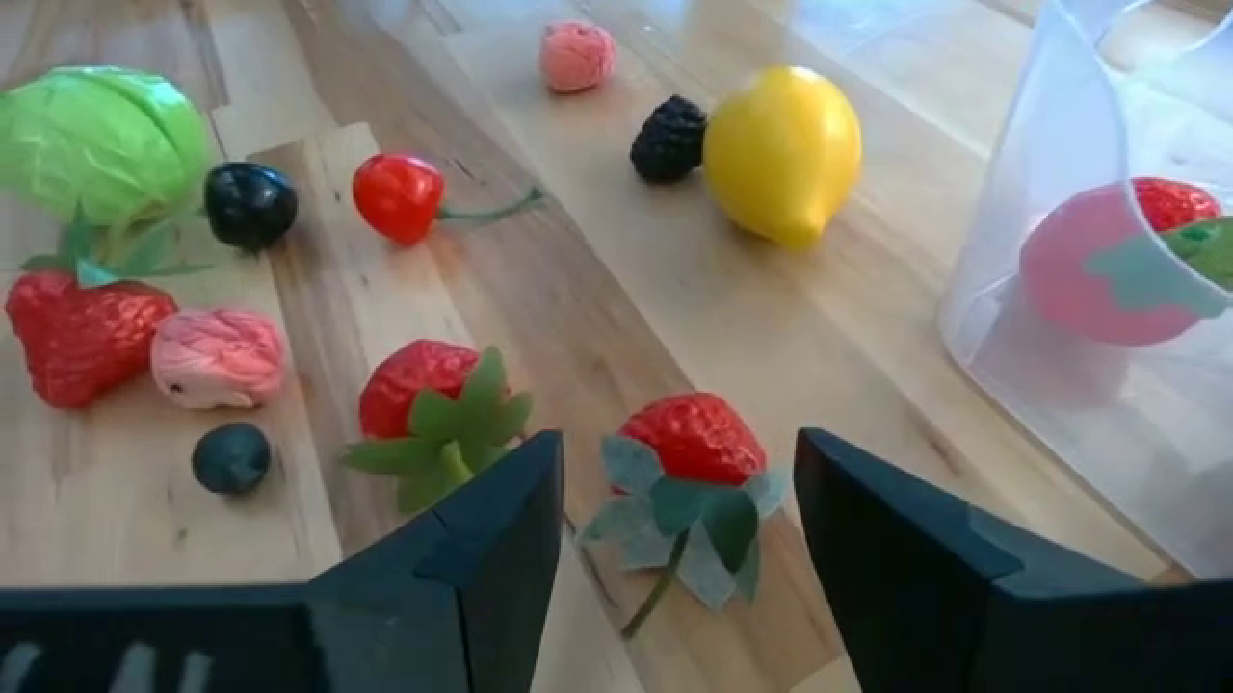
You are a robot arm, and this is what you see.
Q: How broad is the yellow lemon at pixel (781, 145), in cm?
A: 4.3cm
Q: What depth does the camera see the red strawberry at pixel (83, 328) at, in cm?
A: 14.4cm
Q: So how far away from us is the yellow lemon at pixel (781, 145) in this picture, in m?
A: 0.161m
